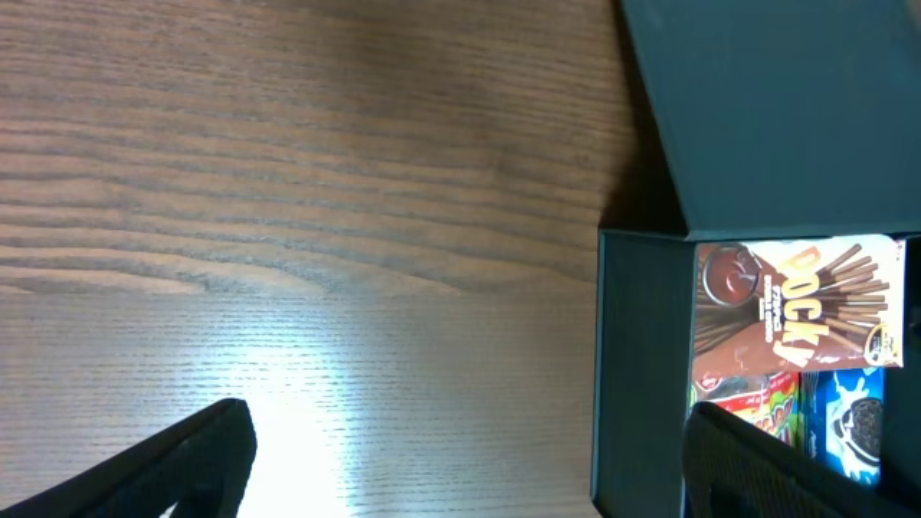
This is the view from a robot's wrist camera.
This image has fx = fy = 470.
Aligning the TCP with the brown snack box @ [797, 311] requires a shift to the right.
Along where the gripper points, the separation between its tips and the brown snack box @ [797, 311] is 14cm.
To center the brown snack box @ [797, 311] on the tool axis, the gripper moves 18cm right and 6cm down.
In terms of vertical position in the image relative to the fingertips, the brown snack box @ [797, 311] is further up.
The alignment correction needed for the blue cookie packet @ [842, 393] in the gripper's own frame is 23cm right and 13cm down.
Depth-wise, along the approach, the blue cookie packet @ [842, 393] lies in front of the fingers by 15cm.
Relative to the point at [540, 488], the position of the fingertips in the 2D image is higher.
